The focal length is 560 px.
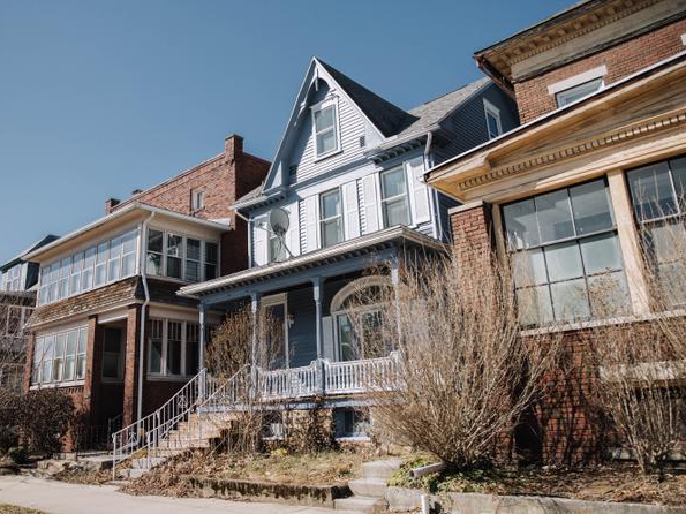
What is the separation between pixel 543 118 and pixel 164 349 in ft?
48.3

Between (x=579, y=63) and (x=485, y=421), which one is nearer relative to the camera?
(x=485, y=421)

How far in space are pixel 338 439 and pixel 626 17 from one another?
10.8m

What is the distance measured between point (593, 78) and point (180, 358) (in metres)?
15.1

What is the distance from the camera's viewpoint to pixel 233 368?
14.2 meters

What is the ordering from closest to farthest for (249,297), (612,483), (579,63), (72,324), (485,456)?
(612,483), (485,456), (579,63), (249,297), (72,324)

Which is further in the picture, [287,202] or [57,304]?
[57,304]

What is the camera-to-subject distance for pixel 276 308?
18076 mm

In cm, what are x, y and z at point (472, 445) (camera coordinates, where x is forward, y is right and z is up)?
(729, 167, -243)

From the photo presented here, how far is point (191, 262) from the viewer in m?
20.5

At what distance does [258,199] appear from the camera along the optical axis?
19329mm

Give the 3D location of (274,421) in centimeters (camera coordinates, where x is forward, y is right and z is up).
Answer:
(1355, -164, -397)

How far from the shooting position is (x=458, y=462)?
7.33 meters

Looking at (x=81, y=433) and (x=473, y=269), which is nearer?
(x=473, y=269)

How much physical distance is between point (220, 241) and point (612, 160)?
16.0 m

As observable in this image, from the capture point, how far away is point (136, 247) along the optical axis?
62.8 ft

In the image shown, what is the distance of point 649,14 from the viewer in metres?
11.2

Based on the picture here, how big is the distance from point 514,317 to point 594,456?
6.73ft

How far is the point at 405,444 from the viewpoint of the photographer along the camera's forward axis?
7.60m

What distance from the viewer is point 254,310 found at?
600 inches

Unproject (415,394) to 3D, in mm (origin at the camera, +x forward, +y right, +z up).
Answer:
(7282, 936, -1779)

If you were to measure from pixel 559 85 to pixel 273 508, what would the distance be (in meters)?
10.1

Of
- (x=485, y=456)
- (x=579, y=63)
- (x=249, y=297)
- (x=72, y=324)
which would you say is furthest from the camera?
(x=72, y=324)
